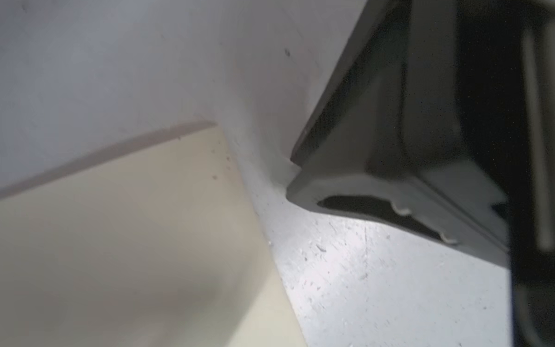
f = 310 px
The estimated depth of the point at (161, 196) from the camera is 0.123 meters.
Measured point to point, the point at (408, 298) and the point at (68, 317) are 0.153 meters apart.
From the lens, the point at (408, 298) is about 0.161 meters away.
Straight-line distance, the point at (328, 111) to the point at (127, 139): 0.075 meters.
The z-distance from the camera to the point at (127, 139) is 0.117 meters.
The camera's distance to the point at (328, 111) comes out to 0.098 meters.
